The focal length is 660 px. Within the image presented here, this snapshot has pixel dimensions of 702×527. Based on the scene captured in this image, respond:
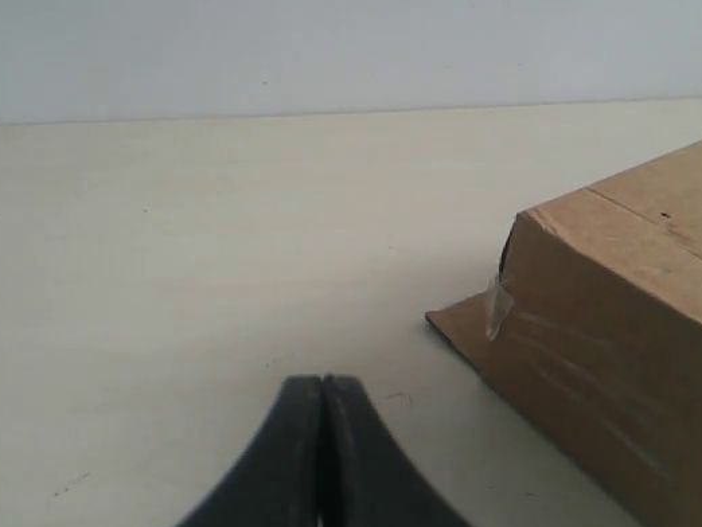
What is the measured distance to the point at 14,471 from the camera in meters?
0.321

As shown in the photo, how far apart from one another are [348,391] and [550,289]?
21.8cm

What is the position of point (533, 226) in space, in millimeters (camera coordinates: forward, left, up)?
(308, -83, 17)

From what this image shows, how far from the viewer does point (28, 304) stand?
1.393ft

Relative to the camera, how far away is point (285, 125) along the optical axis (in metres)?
0.655

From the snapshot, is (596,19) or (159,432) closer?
(159,432)

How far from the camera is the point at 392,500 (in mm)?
78

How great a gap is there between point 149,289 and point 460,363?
208 millimetres

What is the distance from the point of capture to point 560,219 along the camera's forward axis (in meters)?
0.309

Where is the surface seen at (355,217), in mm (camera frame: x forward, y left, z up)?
(513, -4, 36)

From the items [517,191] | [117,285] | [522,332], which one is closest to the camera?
[522,332]

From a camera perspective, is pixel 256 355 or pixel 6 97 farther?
pixel 6 97

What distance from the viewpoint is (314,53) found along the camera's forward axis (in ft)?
2.090

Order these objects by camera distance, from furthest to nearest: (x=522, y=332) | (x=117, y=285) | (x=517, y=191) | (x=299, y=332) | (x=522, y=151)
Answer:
(x=522, y=151) → (x=517, y=191) → (x=117, y=285) → (x=299, y=332) → (x=522, y=332)

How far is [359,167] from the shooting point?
0.582m

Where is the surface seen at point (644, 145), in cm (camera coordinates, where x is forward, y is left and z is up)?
(61.3, -26.5, 10.7)

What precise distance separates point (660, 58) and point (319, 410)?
2.267ft

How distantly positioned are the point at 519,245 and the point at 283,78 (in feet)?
1.328

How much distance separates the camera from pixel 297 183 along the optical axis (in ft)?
1.828

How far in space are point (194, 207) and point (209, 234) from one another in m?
0.043

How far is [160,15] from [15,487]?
1.444ft

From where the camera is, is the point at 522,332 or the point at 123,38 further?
the point at 123,38

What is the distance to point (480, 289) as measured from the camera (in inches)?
17.26
